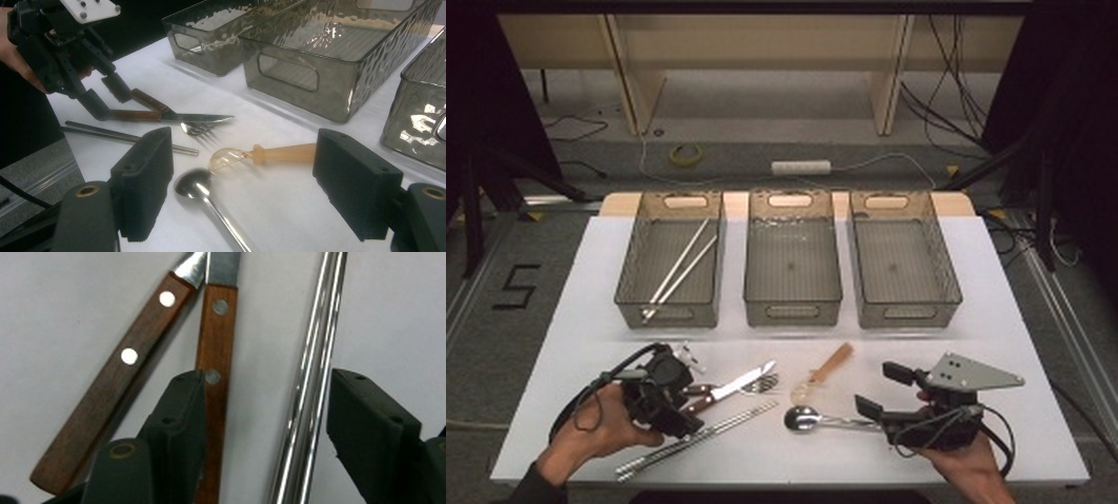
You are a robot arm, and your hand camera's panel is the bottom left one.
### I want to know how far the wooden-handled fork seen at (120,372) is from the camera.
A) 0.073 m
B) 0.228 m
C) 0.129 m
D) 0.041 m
C

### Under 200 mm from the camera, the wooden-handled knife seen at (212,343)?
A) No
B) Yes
B

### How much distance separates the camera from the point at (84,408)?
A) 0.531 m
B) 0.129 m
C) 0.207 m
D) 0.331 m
B

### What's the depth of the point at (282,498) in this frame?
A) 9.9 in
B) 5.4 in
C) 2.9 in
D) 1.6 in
B

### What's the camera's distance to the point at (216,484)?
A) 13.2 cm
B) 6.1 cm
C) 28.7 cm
A

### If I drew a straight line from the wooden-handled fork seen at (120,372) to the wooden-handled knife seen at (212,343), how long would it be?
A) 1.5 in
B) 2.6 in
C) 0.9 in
A

